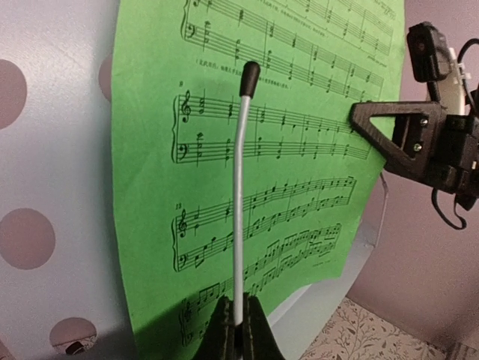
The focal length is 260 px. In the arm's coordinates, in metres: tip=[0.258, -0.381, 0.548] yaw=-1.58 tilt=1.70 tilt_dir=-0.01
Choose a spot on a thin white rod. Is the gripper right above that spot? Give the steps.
Thin white rod: at (245, 99)
Where the gripper would land: (238, 306)
Offset right in the picture ≈ 0.001 m
Offset up in the picture ≈ 0.019 m
Picture right, in the arm's axes = (cos(yaw), sin(yaw)) = (cos(-1.58), sin(-1.58)) = (-0.009, -1.000)
Picture up, in the arm's axes = (-sin(yaw), cos(yaw)) = (1.000, -0.009)
Move = offset right × picture right + offset up × picture up = 0.001 × (-0.009, -1.000) + 0.019 × (1.000, -0.009) = (0.019, -0.001) m
Target = tip + move = (0.258, -0.381) + (0.019, -0.001) = (0.277, -0.382) m
Distance to move = √(0.019² + (-0.001)²) = 0.019 m
Lined up (within 0.02 m)? 0.019 < 0.02, so yes
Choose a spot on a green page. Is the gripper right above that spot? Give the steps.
Green page: at (328, 55)
Where the gripper would land: (238, 306)
Offset right in the picture ≈ 0.052 m
Offset up in the picture ≈ 0.078 m
Picture right, in the arm's axes = (cos(yaw), sin(yaw)) = (cos(-1.58), sin(-1.58)) = (-0.009, -1.000)
Picture up, in the arm's axes = (-sin(yaw), cos(yaw)) = (1.000, -0.009)
Move = offset right × picture right + offset up × picture up = 0.052 × (-0.009, -1.000) + 0.078 × (1.000, -0.009) = (0.078, -0.053) m
Target = tip + move = (0.258, -0.381) + (0.078, -0.053) = (0.336, -0.434) m
Distance to move = √(0.078² + (-0.053)²) = 0.094 m
Lined up (within 0.02 m)? 0.094 ≥ 0.02, so no
